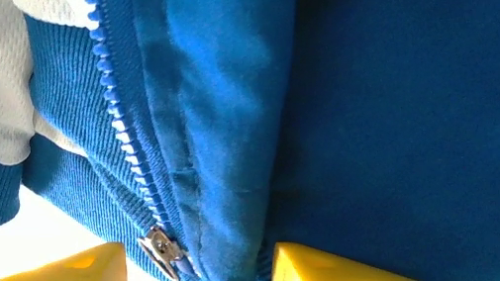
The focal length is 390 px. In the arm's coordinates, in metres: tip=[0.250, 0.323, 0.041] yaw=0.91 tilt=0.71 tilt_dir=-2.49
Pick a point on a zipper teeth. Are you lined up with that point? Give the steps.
Zipper teeth: pixel (158, 210)
Where the gripper would land, going straight down: (209, 254)
Gap right in the picture ≈ -0.016 m
Gap up in the picture ≈ 0.006 m
Picture right, in the arm's axes = (cos(yaw), sin(yaw)) = (cos(0.91), sin(0.91)) = (0.614, 0.790)
Picture up, in the arm's axes = (-sin(yaw), cos(yaw)) = (-0.790, 0.614)
Move = gap right * picture right + gap up * picture up = -0.016 * (0.614, 0.790) + 0.006 * (-0.790, 0.614) = (-0.015, -0.009) m
Goal = tip + move = (0.250, 0.323) + (-0.015, -0.009) = (0.235, 0.314) m
Distance to move = sqrt((-0.015)^2 + (-0.009)^2) = 0.017 m
Lined up (within 0.02 m)? 0.017 < 0.02, so yes
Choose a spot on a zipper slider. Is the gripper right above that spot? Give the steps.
Zipper slider: pixel (160, 248)
Where the gripper would land, going straight down: (209, 254)
Gap right in the picture ≈ -0.018 m
Gap up in the picture ≈ -0.008 m
Picture right, in the arm's axes = (cos(yaw), sin(yaw)) = (cos(0.91), sin(0.91)) = (0.614, 0.790)
Picture up, in the arm's axes = (-sin(yaw), cos(yaw)) = (-0.790, 0.614)
Move = gap right * picture right + gap up * picture up = -0.018 * (0.614, 0.790) + (-0.008) * (-0.790, 0.614) = (-0.005, -0.019) m
Goal = tip + move = (0.250, 0.323) + (-0.005, -0.019) = (0.245, 0.304) m
Distance to move = sqrt((-0.005)^2 + (-0.019)^2) = 0.01965 m
Lined up (within 0.02 m)? 0.01965 < 0.02, so yes
